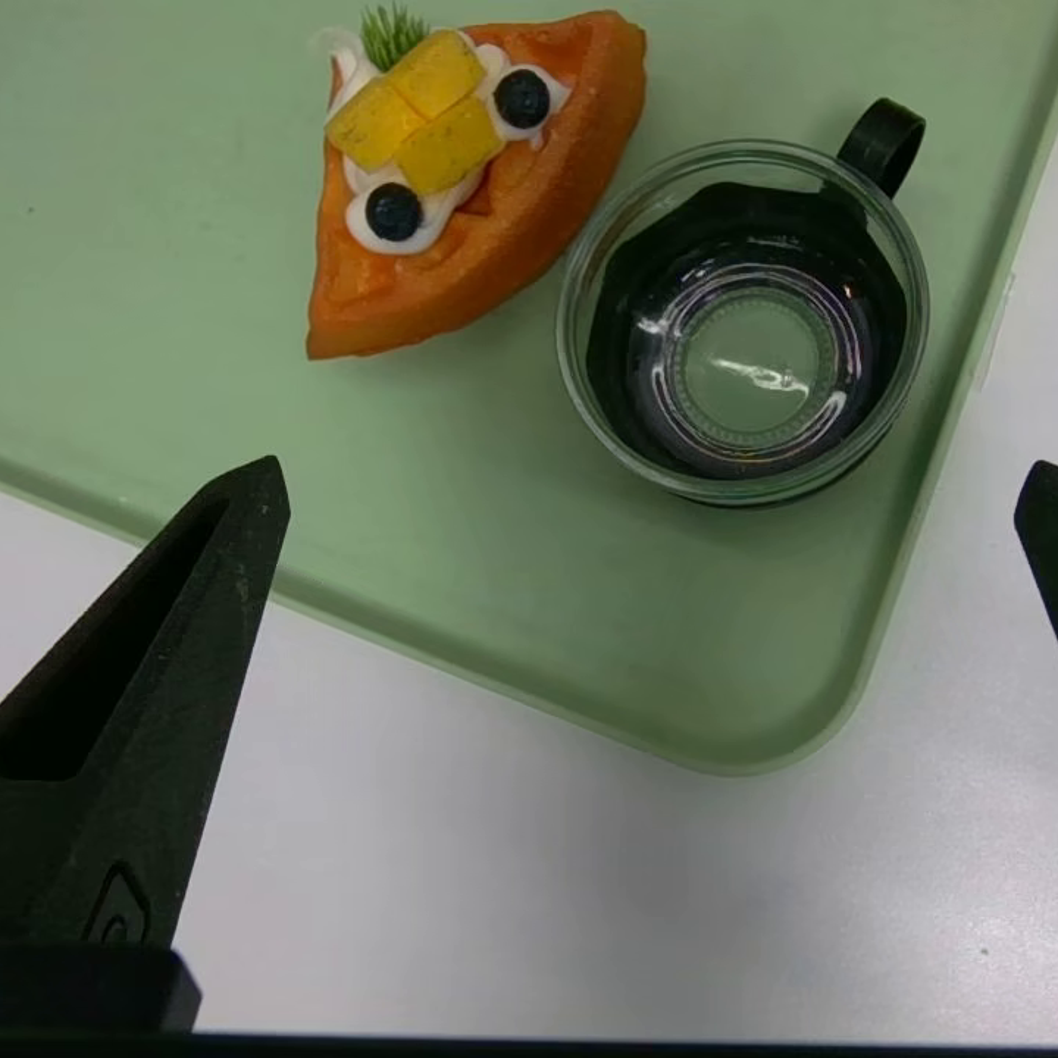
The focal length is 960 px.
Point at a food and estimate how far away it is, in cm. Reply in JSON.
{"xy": [476, 130], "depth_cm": 21.7}
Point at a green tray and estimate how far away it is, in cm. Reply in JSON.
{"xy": [33, 296], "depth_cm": 30.8}
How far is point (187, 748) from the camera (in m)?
0.09
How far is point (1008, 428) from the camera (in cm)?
23.2
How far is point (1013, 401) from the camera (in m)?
0.23
